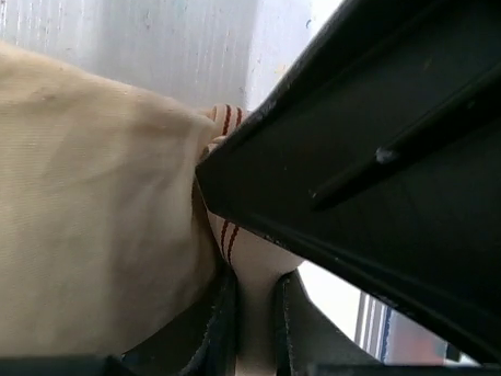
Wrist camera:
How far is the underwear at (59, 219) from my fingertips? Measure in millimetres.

68mm.

